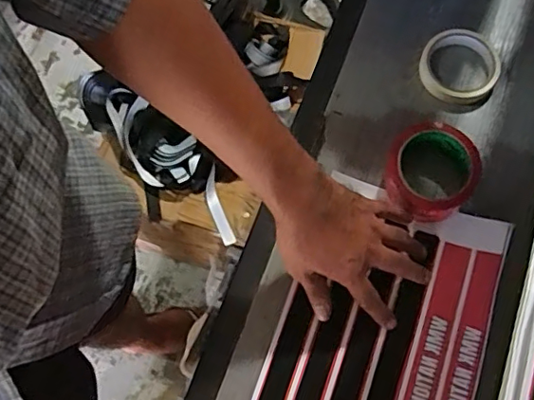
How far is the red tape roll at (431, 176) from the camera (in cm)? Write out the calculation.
Opposite edges: (432, 121), (432, 222)
Actual size ≈ 11.0 cm
Size in pixels = 222 - 121 = 101 px
Focal length ≈ 540 px
Depth = focal length · actual size / size in pixels = 540 · 11.0 / 101 = 58.8 cm
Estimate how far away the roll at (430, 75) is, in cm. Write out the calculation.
Opposite edges: (418, 66), (501, 66)
Actual size ≈ 10.1 cm
Size in pixels = 501 - 418 = 83 px
Depth = focal length · actual size / size in pixels = 540 · 10.1 / 83 = 65.7 cm
